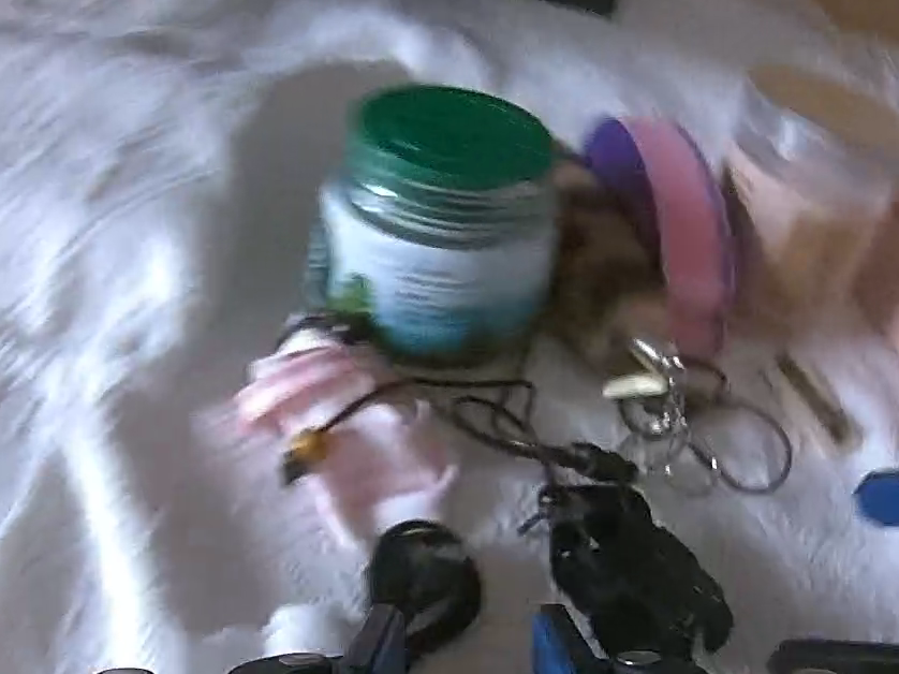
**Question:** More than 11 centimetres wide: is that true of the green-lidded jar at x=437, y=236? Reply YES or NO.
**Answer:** NO

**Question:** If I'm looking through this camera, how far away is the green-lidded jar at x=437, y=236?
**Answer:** Depth: 8.9 inches.

